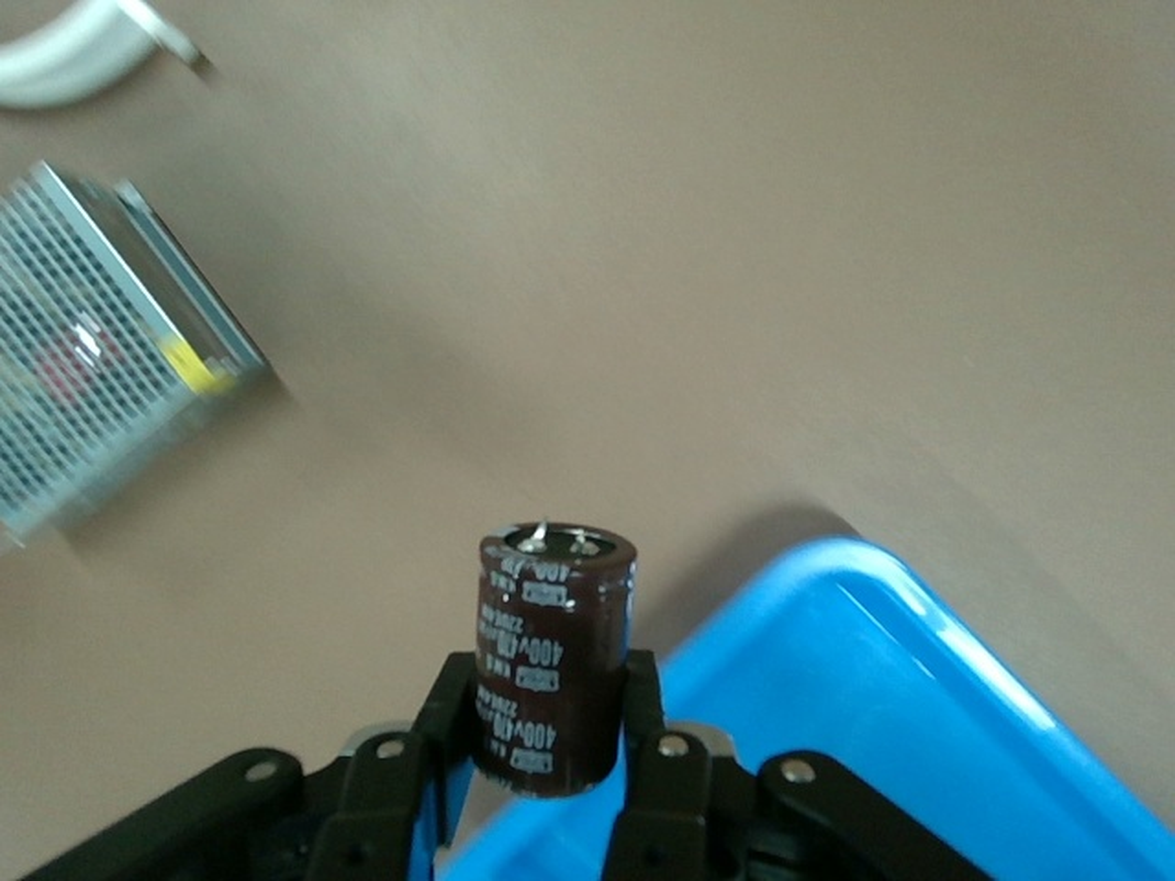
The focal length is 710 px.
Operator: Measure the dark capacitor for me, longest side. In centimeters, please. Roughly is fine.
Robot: 5 cm.
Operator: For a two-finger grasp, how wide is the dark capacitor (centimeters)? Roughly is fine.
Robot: 3 cm.
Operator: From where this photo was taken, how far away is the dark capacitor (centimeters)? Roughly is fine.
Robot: 13 cm.
